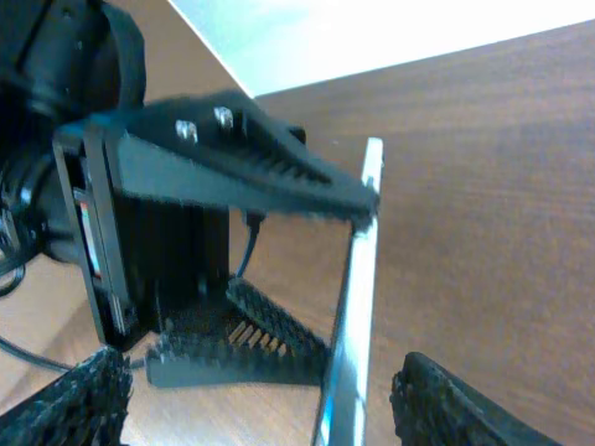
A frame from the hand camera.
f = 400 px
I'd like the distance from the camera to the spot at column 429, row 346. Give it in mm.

302 millimeters.

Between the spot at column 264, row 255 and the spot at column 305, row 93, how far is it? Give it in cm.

38.1 centimeters.

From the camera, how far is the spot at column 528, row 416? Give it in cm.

24.2 centimeters.

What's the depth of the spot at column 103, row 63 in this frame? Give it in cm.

19.7 centimeters.

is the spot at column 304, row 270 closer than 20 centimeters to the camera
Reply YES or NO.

NO.

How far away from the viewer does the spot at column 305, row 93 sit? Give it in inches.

29.4 inches.

